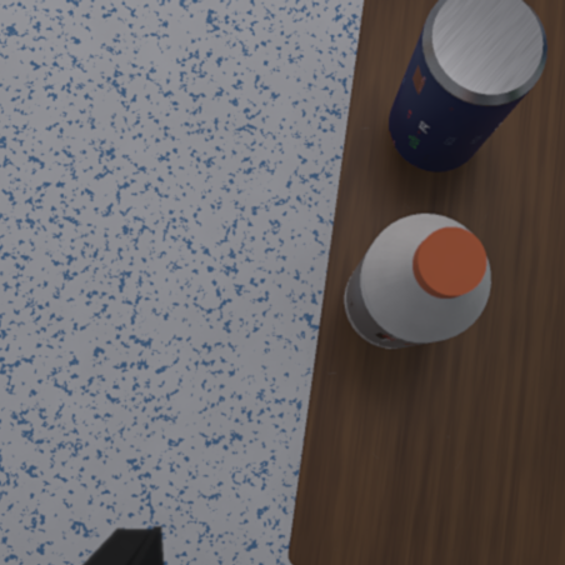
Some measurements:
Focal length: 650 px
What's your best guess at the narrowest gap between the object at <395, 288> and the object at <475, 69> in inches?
2.3

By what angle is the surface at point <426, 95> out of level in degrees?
90

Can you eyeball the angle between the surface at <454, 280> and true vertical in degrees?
90

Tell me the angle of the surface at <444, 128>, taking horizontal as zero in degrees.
90

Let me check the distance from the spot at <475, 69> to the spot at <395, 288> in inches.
4.8

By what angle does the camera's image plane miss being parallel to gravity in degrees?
82

